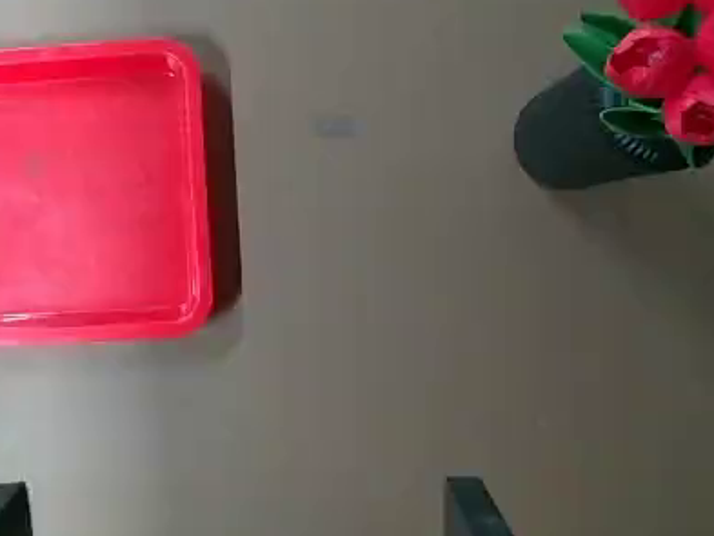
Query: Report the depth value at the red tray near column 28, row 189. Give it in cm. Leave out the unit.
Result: 62.1
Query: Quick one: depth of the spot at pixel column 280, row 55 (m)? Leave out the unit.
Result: 0.634
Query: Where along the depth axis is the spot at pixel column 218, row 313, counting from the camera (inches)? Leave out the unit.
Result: 25.2
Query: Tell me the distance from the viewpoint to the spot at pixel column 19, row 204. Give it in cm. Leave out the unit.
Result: 62.1
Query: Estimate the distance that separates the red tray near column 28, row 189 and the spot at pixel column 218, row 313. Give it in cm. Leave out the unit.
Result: 21.1
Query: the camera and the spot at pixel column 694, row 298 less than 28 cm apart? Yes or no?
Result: no
